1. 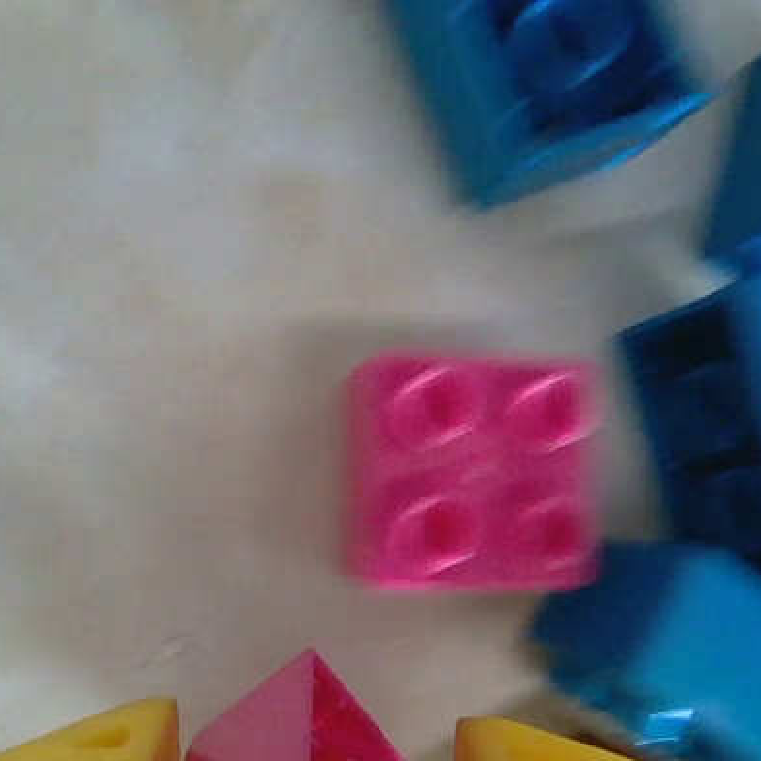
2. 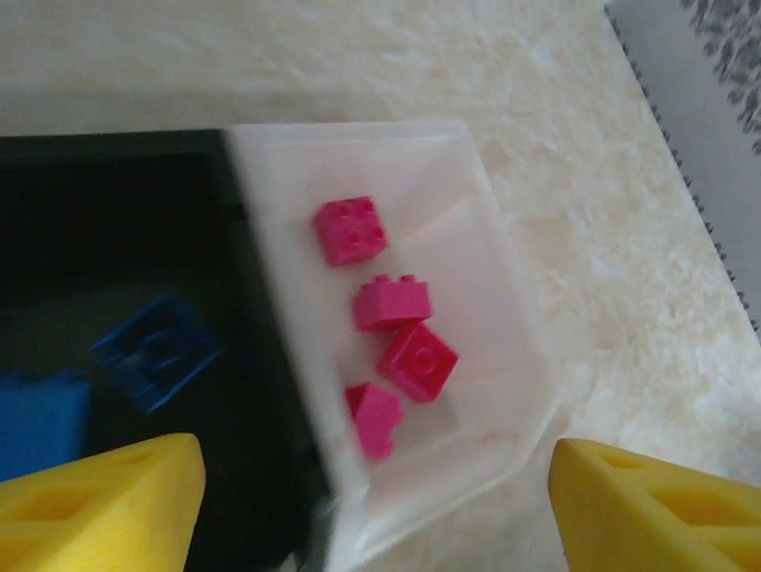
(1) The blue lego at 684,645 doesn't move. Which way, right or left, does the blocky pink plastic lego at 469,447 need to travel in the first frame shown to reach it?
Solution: right
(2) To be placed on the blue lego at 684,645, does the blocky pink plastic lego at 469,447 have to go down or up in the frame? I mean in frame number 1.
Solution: down
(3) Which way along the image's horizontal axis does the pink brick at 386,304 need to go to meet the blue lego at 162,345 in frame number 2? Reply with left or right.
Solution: left
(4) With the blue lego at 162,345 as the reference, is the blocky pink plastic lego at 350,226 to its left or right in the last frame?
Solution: right
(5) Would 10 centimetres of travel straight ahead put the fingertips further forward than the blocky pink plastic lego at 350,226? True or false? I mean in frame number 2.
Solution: false
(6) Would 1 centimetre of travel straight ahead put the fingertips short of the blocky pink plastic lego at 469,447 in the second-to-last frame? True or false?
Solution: true
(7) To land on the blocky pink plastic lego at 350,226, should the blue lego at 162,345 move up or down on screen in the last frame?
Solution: up
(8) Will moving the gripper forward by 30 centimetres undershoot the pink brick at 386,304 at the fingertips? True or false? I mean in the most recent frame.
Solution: false
